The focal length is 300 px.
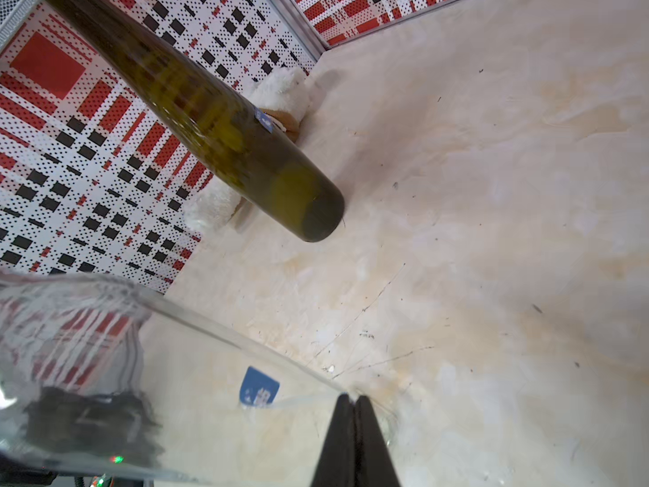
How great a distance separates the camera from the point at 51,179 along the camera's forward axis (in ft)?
1.936

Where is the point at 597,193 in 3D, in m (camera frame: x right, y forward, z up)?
(0.182, 0.187, 0.031)

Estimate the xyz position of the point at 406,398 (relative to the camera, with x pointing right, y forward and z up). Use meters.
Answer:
(0.060, 0.215, -0.105)

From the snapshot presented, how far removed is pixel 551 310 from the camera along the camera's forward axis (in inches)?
6.97

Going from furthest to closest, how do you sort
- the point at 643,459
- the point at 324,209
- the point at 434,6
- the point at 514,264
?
the point at 434,6
the point at 324,209
the point at 514,264
the point at 643,459

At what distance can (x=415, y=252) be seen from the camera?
0.877 ft

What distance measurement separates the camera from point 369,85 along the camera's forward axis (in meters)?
0.475

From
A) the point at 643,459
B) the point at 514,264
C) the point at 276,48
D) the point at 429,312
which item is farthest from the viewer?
the point at 276,48

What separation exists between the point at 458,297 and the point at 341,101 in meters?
0.401

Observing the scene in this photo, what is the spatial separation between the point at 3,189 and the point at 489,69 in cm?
78.0

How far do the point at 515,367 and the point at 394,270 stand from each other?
12.1 centimetres

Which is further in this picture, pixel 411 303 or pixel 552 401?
pixel 411 303

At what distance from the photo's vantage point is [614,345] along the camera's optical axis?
15.1cm

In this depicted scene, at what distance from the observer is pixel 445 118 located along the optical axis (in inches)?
12.57

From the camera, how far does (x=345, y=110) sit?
0.488m

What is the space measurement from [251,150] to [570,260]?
267 millimetres

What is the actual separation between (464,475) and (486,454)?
0.71 inches

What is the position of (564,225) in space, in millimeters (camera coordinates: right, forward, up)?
(163, 193, 12)

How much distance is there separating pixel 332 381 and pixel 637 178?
0.846 ft

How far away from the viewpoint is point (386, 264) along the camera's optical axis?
28.5 centimetres

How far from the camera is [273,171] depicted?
0.307 m

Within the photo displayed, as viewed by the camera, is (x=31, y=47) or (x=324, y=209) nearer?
(x=324, y=209)

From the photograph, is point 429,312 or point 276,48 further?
point 276,48
